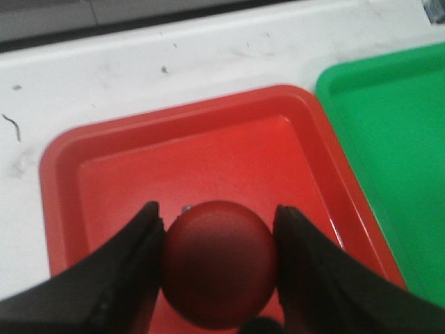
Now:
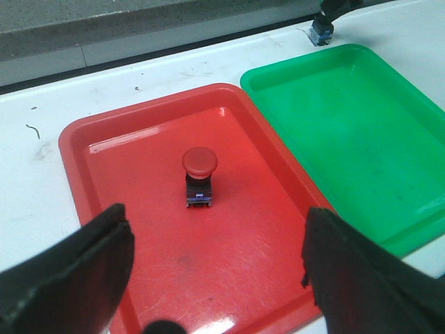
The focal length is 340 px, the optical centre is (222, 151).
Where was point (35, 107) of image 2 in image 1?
[18, 86]
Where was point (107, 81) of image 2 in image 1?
[124, 51]
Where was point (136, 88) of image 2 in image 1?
[164, 70]
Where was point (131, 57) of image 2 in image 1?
[161, 15]
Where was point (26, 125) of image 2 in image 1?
[3, 116]
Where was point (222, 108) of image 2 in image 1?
[281, 119]
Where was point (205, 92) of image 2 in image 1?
[262, 98]
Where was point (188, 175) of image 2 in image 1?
hidden
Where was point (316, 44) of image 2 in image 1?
[433, 20]
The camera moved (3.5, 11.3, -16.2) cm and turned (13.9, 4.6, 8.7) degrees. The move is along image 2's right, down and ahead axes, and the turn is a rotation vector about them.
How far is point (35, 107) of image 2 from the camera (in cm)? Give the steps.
In image 1: (18, 86)
Lens distortion: small
Corrected for the turn = (18, 86) rotated by (-13.9, -4.6, -8.7) degrees = (-21, 203)
Disparity in y = 203 − 107 = 96 px
Pixels from centre = 203 − 151 = 52 px
Depth = (focal length × move down − pixels from centre × move ahead) ÷ disparity = (340 × 11.3 − 52 × (-16.2)) ÷ 96 = (3842 − (-842.4)) ÷ 96 = 4684.4 ÷ 96 = 48.8 cm
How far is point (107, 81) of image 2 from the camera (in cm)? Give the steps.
In image 1: (124, 51)
Lens distortion: small
Corrected for the turn = (124, 51) rotated by (-13.9, -4.6, -8.7) degrees = (90, 152)
Disparity in y = 152 − 81 = 71 px
Pixels from centre = 152 − 151 = 1 px
Depth = (focal length × move down − pixels from centre × move ahead) ÷ disparity = (340 × 11.3 − 1 × (-16.2)) ÷ 71 = (3842 − (-16.2)) ÷ 71 = 3858.2 ÷ 71 = 54.3 cm
